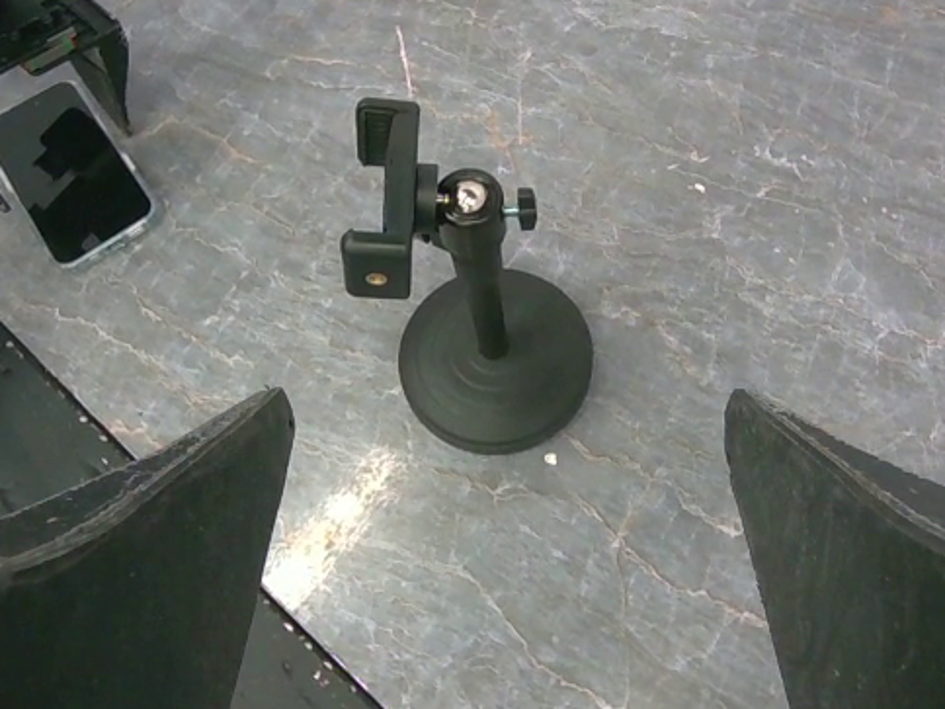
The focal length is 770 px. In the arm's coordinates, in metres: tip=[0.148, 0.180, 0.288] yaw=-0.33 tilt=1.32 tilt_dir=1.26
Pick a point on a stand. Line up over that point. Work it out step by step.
Stand: pixel (481, 342)
Spot straight below the gripper: (537, 575)
Gap right in the picture ≈ -0.028 m
Gap up in the picture ≈ 0.117 m
Picture right, in the arm's axes = (cos(yaw), sin(yaw)) = (cos(-0.33), sin(-0.33)) = (0.946, -0.324)
Picture up, in the arm's axes = (-sin(yaw), cos(yaw)) = (0.324, 0.946)
Move = gap right * picture right + gap up * picture up = -0.028 * (0.946, -0.324) + 0.117 * (0.324, 0.946) = (0.011, 0.120) m
Target = tip + move = (0.148, 0.180) + (0.011, 0.120) = (0.159, 0.300) m
Length of the move = sqrt(0.011^2 + 0.120^2) = 0.121 m
Lined up before the move (within 0.02 m)? 0.121 >= 0.02, so no
